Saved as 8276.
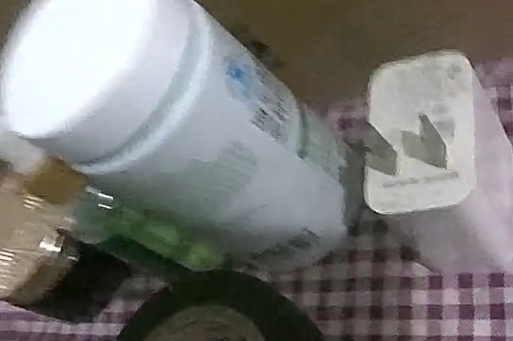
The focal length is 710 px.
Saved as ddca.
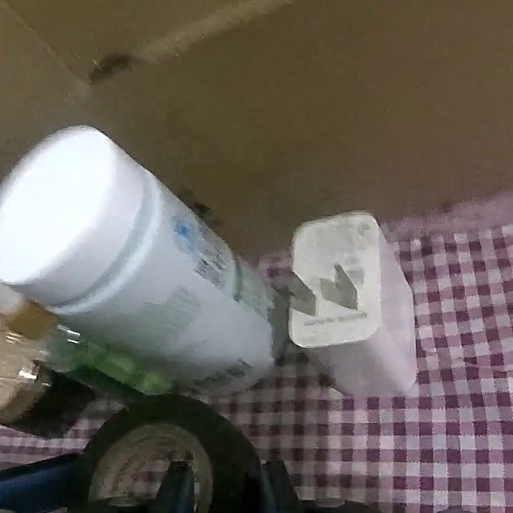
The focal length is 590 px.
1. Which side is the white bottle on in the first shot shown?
left
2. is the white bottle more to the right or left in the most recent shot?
left
